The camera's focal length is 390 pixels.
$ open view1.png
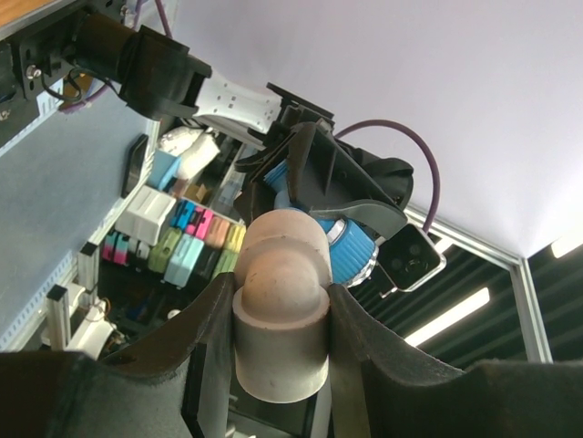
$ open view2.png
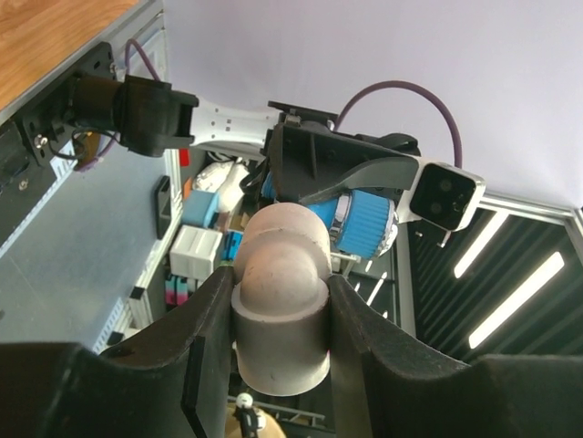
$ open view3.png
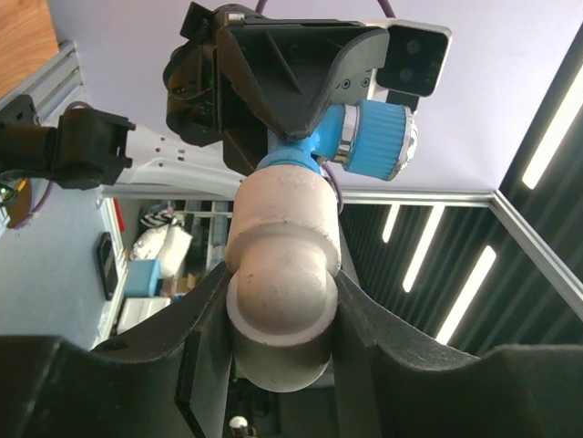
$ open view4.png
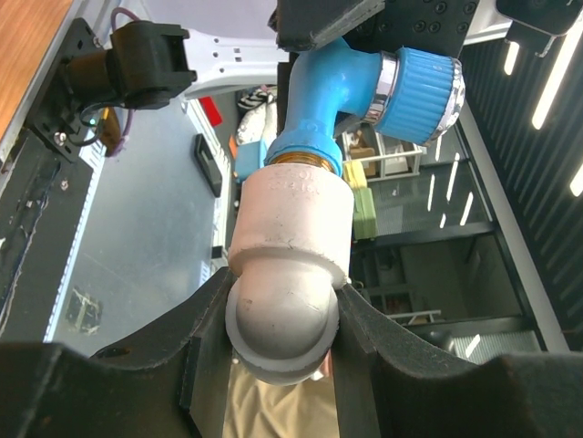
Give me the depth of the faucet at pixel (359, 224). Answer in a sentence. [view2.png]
Relative to the camera, the faucet at pixel (359, 224) sits at a depth of 0.219 m.

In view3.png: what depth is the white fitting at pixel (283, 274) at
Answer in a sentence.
The range from the camera to the white fitting at pixel (283, 274) is 0.105 m.

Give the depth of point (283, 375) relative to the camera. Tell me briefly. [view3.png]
From the lens, point (283, 375) is about 0.112 m away.

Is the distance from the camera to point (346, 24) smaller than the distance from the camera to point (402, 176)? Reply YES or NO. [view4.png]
YES

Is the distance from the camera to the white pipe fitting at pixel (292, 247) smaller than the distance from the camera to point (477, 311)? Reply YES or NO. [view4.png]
YES

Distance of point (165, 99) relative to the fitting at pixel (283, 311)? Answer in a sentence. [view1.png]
The segment joining the fitting at pixel (283, 311) and point (165, 99) has a length of 0.369 m.

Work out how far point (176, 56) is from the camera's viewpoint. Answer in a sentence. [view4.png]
Seen from the camera, point (176, 56) lies at a depth of 0.431 m.

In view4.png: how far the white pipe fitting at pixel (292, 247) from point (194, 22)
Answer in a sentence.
The estimated distance from point (194, 22) to the white pipe fitting at pixel (292, 247) is 0.750 m.

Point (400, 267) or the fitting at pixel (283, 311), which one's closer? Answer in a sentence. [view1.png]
When the fitting at pixel (283, 311) and point (400, 267) are compared by distance to the camera, the closer is the fitting at pixel (283, 311).

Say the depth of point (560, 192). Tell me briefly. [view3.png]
The scene depth at point (560, 192) is 2.140 m.

